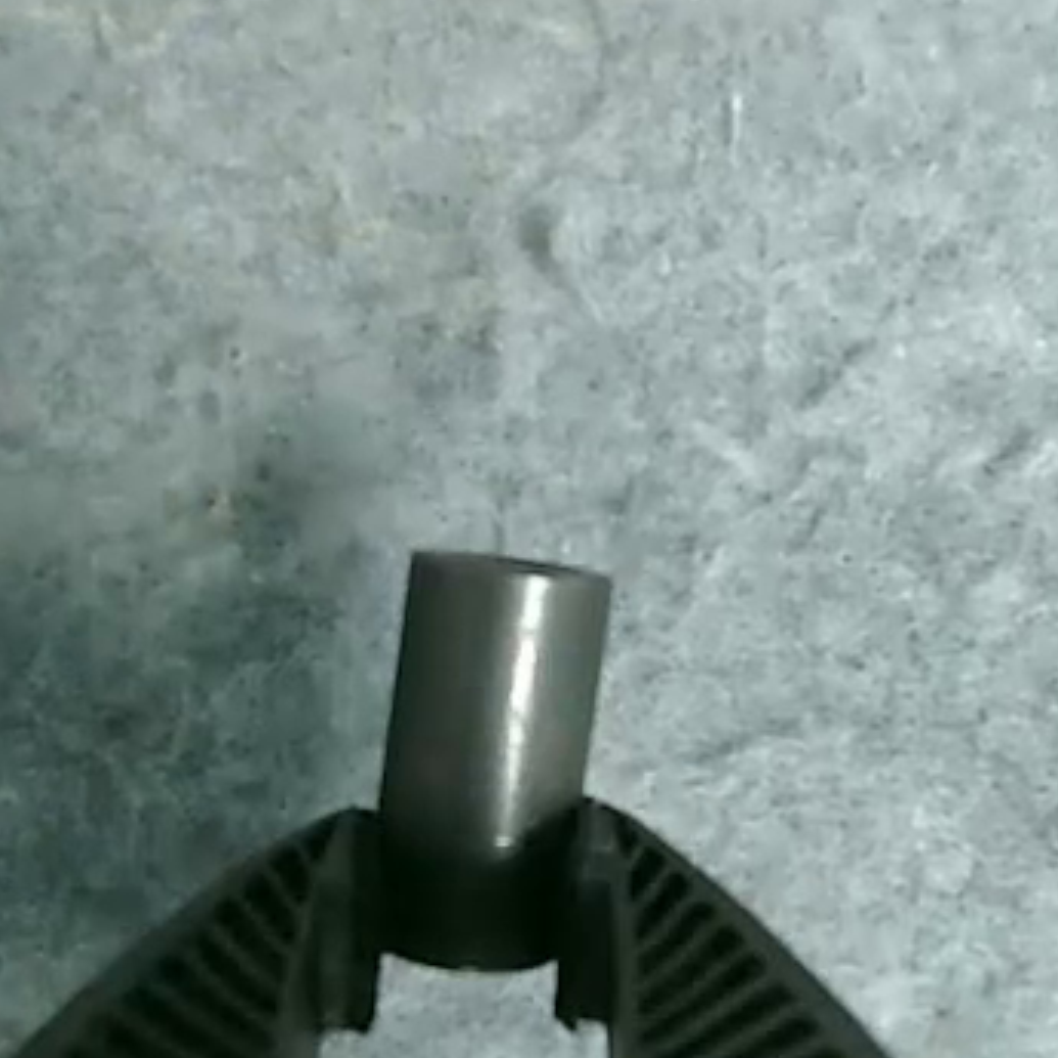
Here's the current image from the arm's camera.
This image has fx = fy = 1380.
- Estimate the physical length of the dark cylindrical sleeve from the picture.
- 3.7 cm
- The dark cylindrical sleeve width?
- 1.8 cm
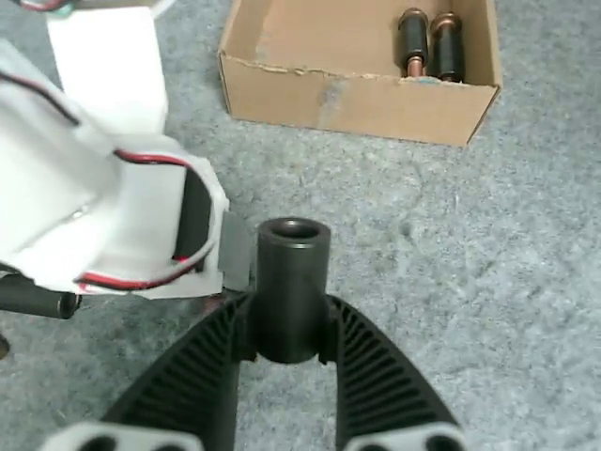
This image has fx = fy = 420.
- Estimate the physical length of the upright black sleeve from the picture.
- 3.6 cm
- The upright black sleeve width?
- 1.7 cm
